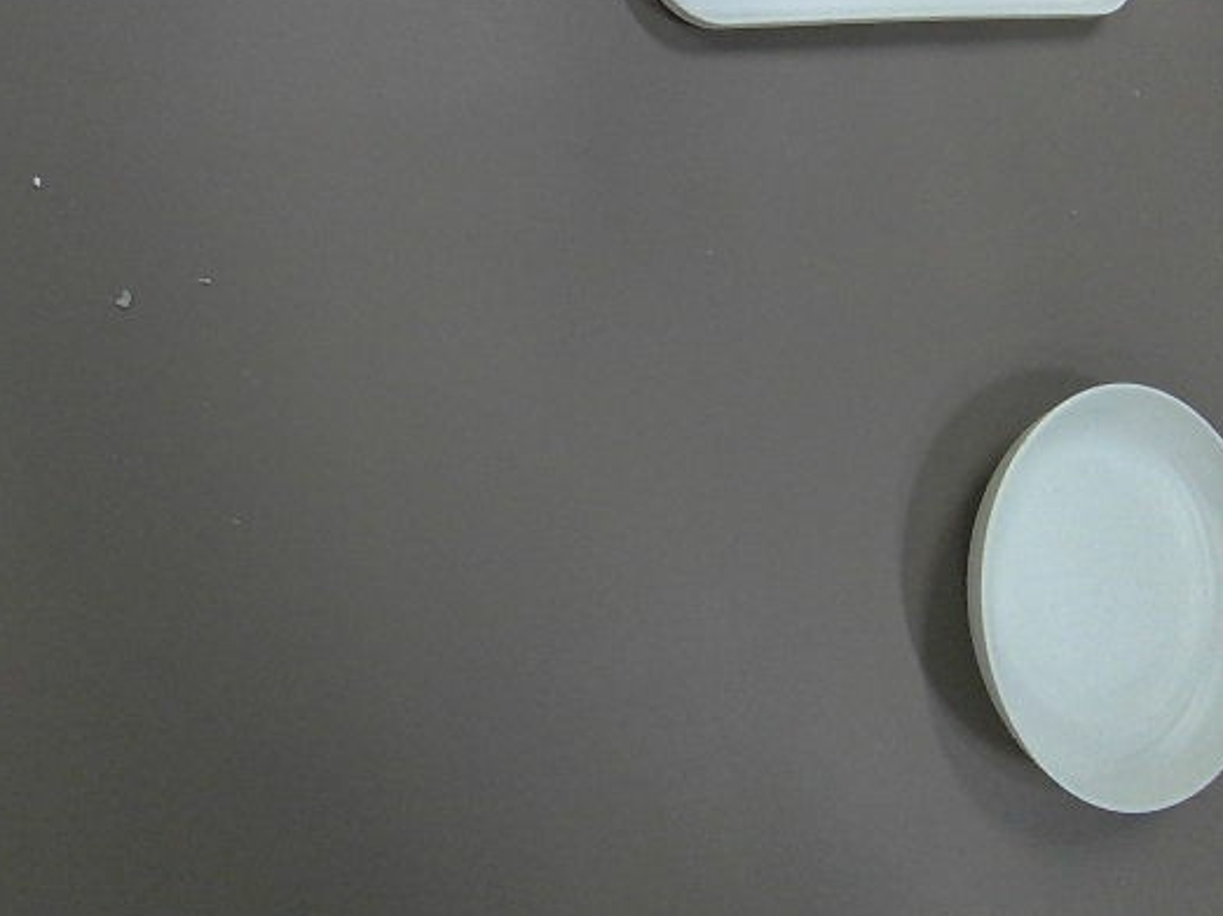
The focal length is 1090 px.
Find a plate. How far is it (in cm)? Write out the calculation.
Pixel: (1111, 537)
Opposite edges: (1108, 387), (1108, 807)
Span in the image = 807 − 387 = 420 px
Real span ≈ 19.3 cm
Depth = focal length × real span ÷ span in the image = 1090 × 19.3 ÷ 420 = 50.1 cm
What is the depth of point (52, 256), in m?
0.368
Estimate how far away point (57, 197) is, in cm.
37.1
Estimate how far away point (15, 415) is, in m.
0.358
